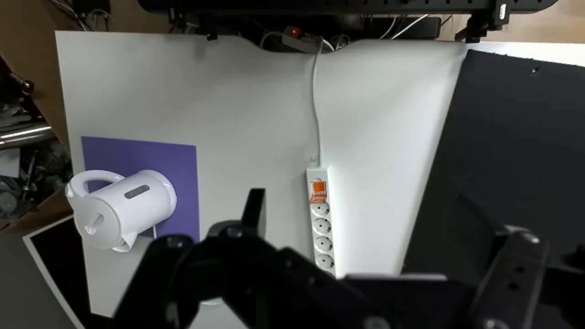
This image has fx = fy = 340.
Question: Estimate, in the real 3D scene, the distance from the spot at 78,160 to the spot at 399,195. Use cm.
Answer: The estimated distance from the spot at 399,195 to the spot at 78,160 is 80.1 cm.

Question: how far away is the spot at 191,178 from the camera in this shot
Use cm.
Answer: The depth of the spot at 191,178 is 80.6 cm.

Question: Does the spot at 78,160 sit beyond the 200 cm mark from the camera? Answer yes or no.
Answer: no

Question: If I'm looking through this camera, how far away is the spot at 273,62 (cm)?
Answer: The spot at 273,62 sits 68.9 cm from the camera.

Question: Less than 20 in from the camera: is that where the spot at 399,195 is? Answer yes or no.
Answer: no

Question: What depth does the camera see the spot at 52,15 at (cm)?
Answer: The depth of the spot at 52,15 is 127.9 cm.

